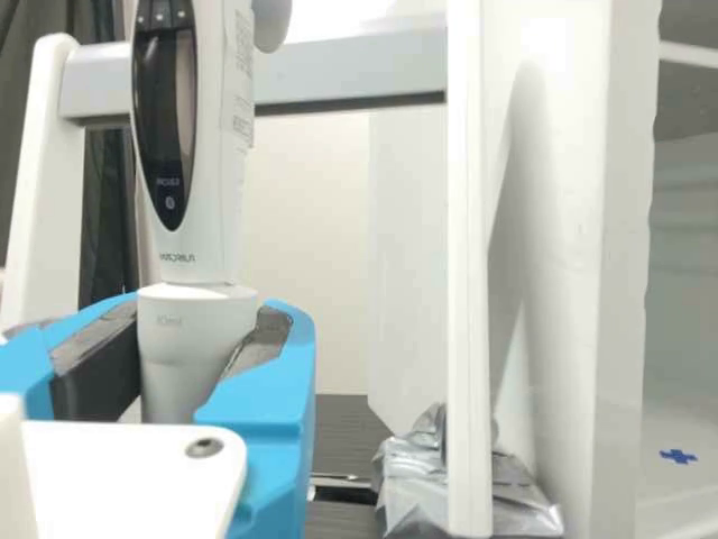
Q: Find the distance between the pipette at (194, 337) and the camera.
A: Around 10.8 cm.
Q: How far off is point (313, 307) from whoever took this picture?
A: Around 117.5 cm.
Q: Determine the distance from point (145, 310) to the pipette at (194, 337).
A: Around 1.2 cm.
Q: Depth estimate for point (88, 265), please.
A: Around 127.2 cm.
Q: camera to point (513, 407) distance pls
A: Around 32.0 cm.
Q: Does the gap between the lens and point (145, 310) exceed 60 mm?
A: Yep.
